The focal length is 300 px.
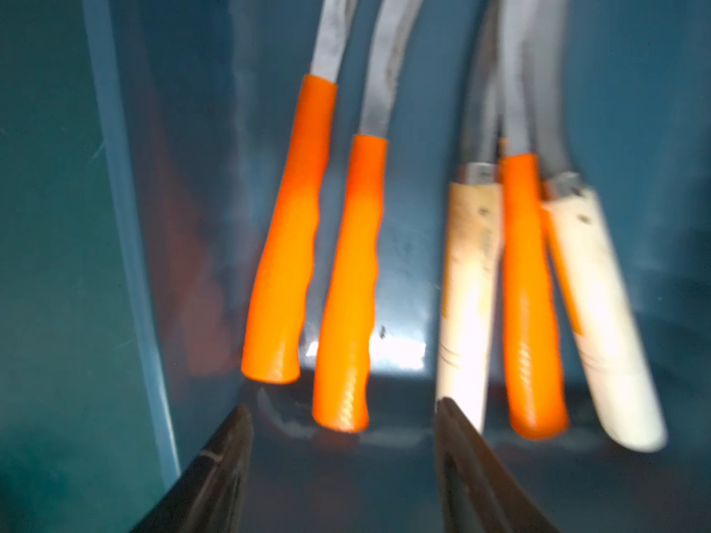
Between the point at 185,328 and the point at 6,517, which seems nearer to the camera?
the point at 185,328

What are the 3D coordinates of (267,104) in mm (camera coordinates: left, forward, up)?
(44, 145, 76)

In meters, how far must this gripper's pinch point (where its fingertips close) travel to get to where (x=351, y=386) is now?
0.066

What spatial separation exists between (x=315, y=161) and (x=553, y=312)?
0.149m

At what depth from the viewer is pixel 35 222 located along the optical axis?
160 millimetres

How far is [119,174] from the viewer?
0.287ft

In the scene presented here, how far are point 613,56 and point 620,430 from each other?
0.554 ft

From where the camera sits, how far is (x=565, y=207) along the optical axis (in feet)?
0.462

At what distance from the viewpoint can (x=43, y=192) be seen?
0.511 feet

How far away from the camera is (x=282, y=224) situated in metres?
0.146

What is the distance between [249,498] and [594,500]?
17.6 centimetres

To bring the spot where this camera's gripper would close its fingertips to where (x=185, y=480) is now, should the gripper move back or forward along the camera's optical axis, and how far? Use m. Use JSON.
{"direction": "back", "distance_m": 0.033}

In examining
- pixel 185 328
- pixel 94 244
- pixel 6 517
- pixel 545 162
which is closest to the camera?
pixel 185 328

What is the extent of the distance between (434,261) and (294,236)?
0.078 metres

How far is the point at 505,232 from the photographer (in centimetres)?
15.2

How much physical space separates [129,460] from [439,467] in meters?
0.231

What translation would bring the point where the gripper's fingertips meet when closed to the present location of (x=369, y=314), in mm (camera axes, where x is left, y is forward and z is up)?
(-14, 60, 25)

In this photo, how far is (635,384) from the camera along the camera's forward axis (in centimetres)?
15.4

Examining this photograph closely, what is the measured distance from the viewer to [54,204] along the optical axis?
158 millimetres

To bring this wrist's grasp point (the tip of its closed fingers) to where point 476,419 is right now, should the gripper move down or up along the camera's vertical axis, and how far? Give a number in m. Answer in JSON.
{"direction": "down", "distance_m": 0.028}

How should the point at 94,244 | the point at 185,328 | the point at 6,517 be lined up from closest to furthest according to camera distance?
1. the point at 185,328
2. the point at 94,244
3. the point at 6,517

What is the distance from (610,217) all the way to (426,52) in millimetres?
122

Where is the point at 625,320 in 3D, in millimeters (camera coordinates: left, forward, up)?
(-125, 150, -23)

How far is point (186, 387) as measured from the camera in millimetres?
124

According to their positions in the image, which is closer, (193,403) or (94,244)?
(193,403)

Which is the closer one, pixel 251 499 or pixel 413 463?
pixel 251 499

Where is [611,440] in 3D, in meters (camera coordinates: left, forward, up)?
(-0.140, 0.178, -0.090)
